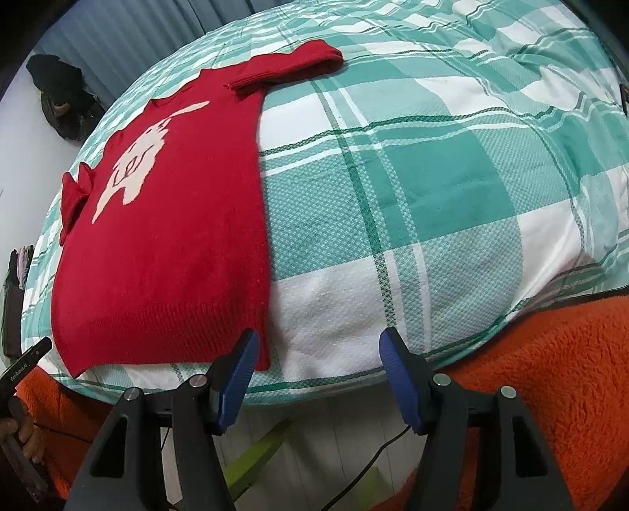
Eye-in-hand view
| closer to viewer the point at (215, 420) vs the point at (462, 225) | point at (215, 420) |
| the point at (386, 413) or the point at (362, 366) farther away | point at (386, 413) |
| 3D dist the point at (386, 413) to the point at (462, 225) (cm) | 50.5 |
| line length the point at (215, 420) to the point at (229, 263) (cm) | 8.9 |
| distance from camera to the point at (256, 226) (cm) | 13.4 |
